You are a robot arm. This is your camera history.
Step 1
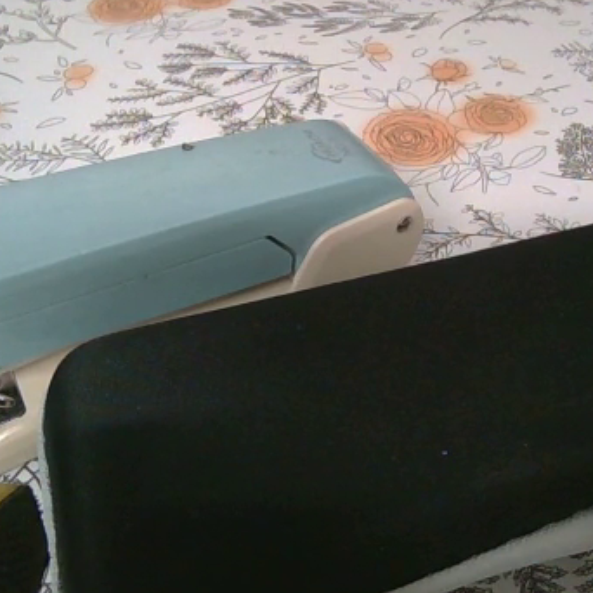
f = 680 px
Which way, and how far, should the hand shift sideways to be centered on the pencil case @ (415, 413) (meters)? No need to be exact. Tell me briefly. Something like 0.01 m right.
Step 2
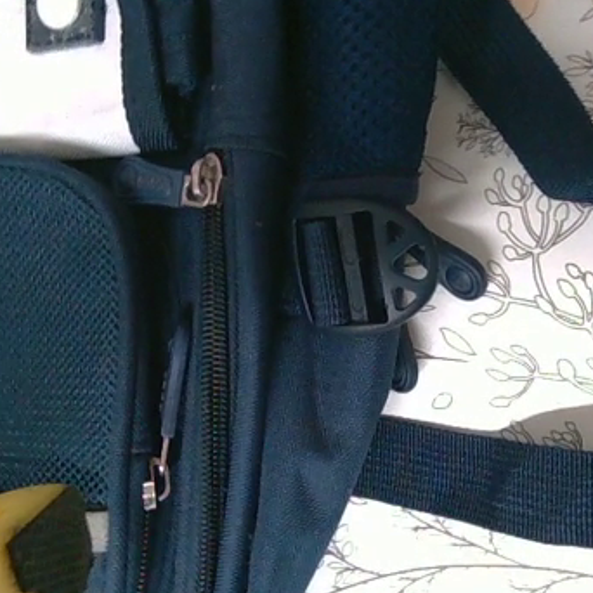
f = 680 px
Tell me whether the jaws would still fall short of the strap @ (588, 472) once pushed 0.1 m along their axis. Nope.
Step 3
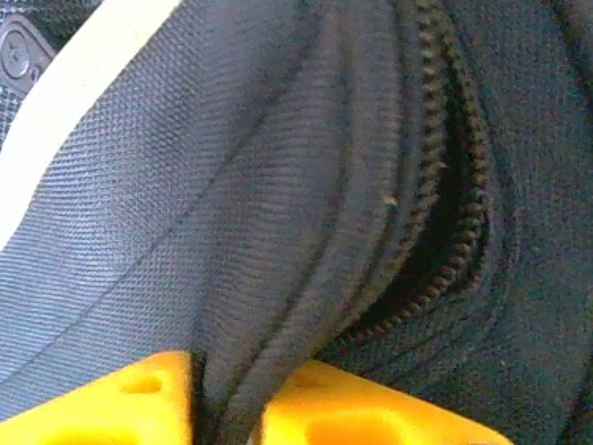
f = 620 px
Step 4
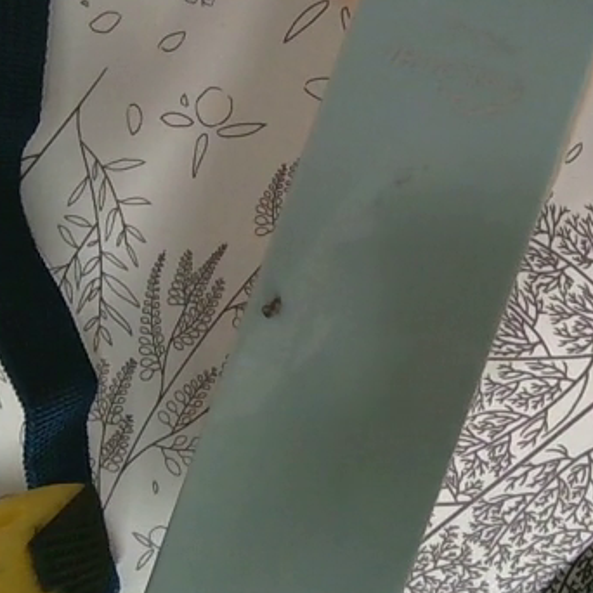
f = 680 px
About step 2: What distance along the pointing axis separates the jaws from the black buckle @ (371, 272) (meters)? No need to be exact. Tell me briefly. 0.07 m along the approach axis.
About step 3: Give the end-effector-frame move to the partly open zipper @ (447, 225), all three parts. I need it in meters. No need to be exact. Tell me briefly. 0.03 m right, 0.02 m up and 0.01 m forward, relative to the hand.
